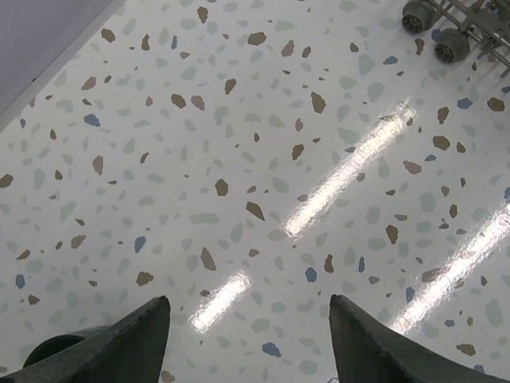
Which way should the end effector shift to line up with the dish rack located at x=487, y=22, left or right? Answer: For the dish rack located at x=487, y=22, it's right.
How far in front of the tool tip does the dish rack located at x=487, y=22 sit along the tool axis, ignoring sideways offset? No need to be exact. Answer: 0.28 m along the approach axis.
